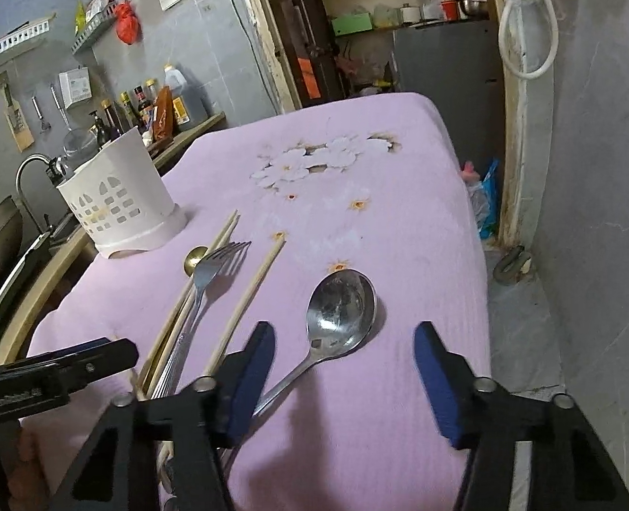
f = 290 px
Measured from the camera, the surface at (333,343) is 137 mm away.
Taking depth into account, the surface at (377,135) and the surface at (285,94) are 619 mm apart.
Seen from the camera, the surface at (502,152) lies at a depth of 846 mm.
